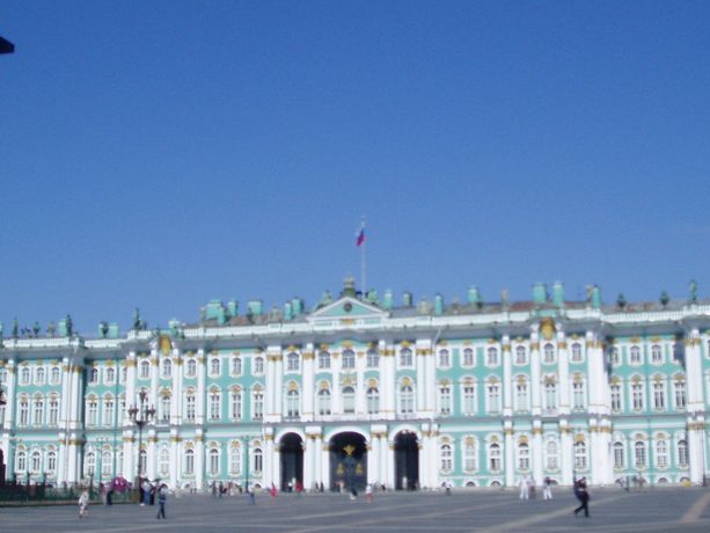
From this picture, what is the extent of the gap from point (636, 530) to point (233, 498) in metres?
45.3

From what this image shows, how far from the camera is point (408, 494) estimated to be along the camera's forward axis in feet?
242

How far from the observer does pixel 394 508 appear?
47.8 meters

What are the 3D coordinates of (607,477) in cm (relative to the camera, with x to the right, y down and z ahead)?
(1769, 1479, 7975)

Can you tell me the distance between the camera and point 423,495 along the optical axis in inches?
2778

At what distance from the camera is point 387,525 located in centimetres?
3278

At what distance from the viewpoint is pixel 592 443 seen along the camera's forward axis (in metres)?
80.0

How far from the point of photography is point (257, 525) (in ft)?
112

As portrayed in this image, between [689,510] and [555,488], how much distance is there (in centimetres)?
3754

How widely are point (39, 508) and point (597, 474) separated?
147 ft

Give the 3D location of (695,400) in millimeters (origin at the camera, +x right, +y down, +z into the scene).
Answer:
(23946, 9395, 79743)

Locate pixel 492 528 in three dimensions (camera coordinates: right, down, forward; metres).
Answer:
(3.64, 6.91, 30.16)

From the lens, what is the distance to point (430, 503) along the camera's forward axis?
53534mm

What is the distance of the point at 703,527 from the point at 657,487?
51.0 m

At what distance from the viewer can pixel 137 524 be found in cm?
3536

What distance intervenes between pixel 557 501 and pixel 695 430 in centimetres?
2984

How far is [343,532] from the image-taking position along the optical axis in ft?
97.2
